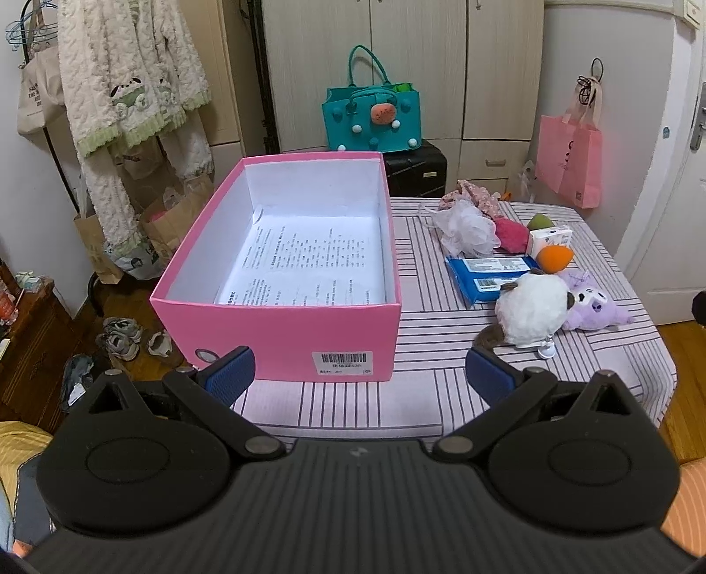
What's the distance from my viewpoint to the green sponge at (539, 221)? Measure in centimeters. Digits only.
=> 44
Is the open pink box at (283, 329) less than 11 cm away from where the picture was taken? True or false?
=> false
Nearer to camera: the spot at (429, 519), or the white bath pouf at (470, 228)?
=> spot at (429, 519)
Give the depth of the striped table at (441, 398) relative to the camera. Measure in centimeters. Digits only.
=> 28
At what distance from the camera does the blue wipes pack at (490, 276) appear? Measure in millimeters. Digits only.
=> 379
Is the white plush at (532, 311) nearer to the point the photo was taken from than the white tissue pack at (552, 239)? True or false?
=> true
